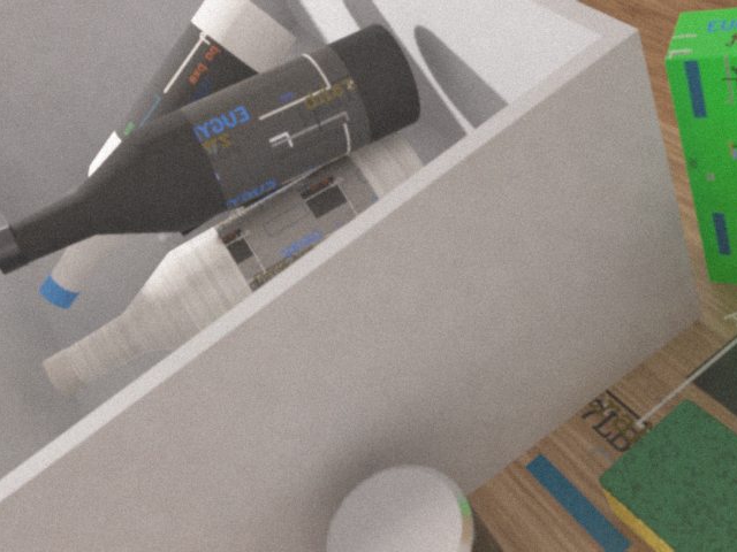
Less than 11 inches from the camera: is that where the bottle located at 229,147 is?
No.
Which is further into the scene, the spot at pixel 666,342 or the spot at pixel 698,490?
spot at pixel 666,342
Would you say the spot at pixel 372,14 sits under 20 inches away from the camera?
No.
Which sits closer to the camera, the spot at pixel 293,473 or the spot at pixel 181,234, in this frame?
spot at pixel 293,473
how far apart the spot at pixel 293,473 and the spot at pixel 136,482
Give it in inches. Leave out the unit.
3.3
